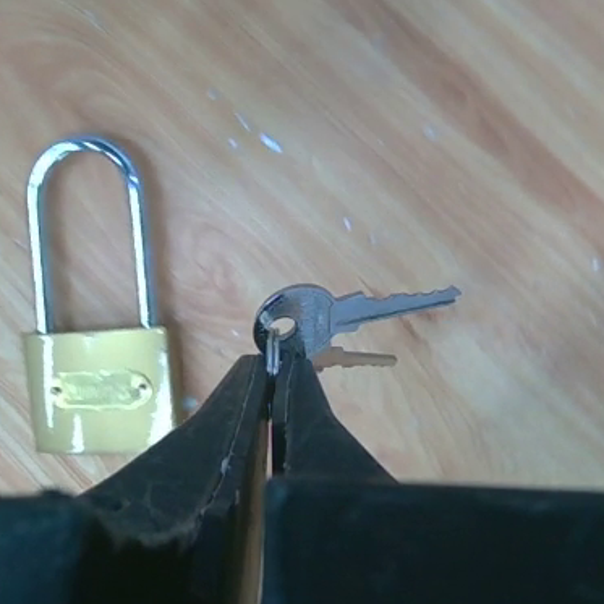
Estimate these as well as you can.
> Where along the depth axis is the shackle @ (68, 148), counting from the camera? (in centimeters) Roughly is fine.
Approx. 25 centimeters.
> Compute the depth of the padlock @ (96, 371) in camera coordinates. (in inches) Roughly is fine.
Approx. 10 inches.
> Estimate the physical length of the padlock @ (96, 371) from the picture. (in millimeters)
Approx. 114 millimeters.
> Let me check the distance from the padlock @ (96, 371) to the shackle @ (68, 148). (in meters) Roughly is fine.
Approx. 0.08 meters.
